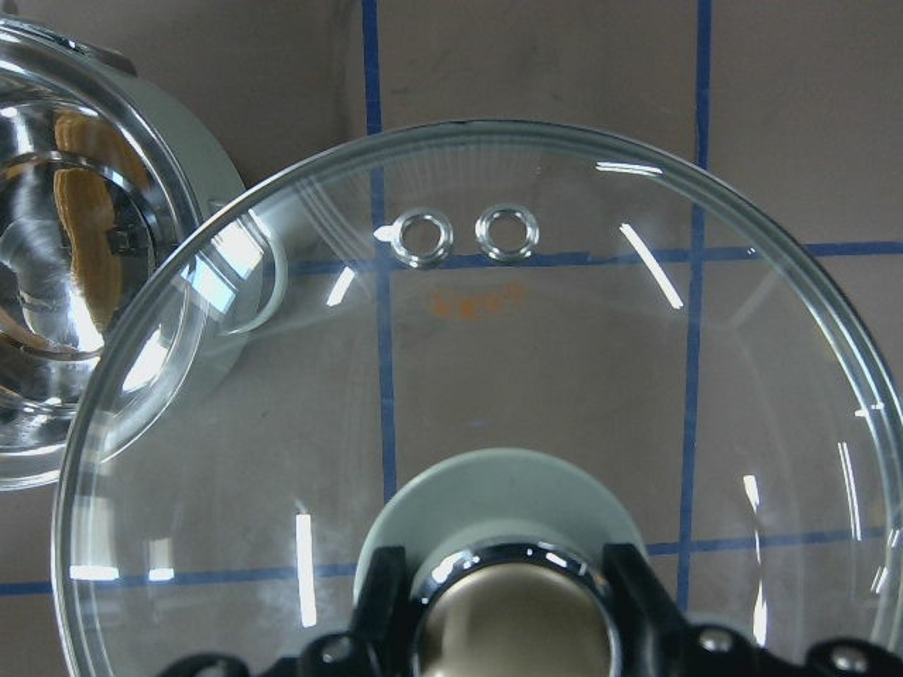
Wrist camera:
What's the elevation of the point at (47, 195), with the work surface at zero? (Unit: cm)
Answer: 4.1
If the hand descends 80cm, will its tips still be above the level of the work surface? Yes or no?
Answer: No.
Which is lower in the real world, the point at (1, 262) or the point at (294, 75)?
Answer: point at (294, 75)
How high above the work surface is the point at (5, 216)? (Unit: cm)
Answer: 4.1
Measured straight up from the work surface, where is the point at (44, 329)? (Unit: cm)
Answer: 4.1
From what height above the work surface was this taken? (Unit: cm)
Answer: 47.8
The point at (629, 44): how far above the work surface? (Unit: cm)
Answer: 0.0
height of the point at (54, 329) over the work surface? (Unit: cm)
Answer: 4.1
